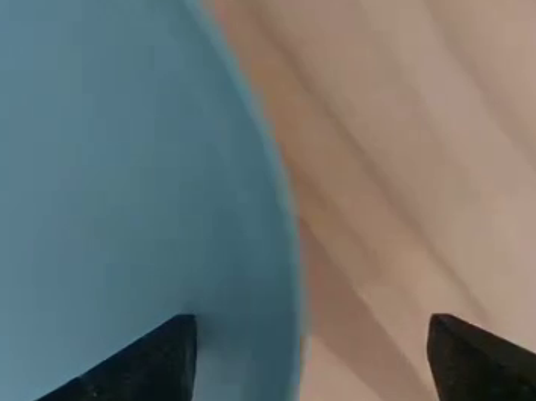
how far do I still have to push forward to be even with the blue plate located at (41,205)
[1] 4.4 centimeters
[2] 1.3 centimeters
[3] 0.7 centimeters
[4] 2.4 centimeters
[4]
Say whether the blue plate is left of the gripper.
[1] Yes
[2] No
[1]
I'm the arm. In my wrist camera, how far is the blue plate above or below where I'm pointing?
[1] 2.2 centimeters down
[2] 2.2 centimeters up
[2]
